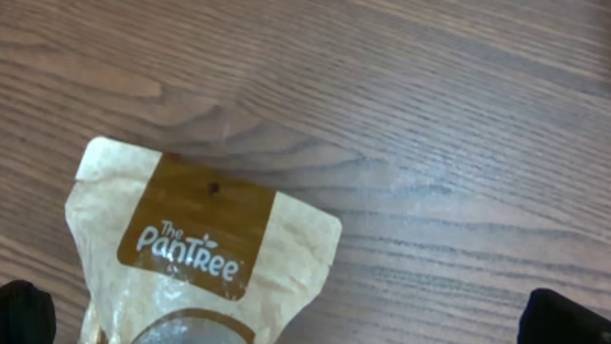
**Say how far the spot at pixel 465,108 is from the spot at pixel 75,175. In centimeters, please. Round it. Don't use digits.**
Twenty-four centimetres.

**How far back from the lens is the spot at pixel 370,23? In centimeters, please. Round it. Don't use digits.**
Thirty-one centimetres.

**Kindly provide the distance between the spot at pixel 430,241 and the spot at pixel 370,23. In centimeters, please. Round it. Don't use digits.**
Fourteen centimetres.

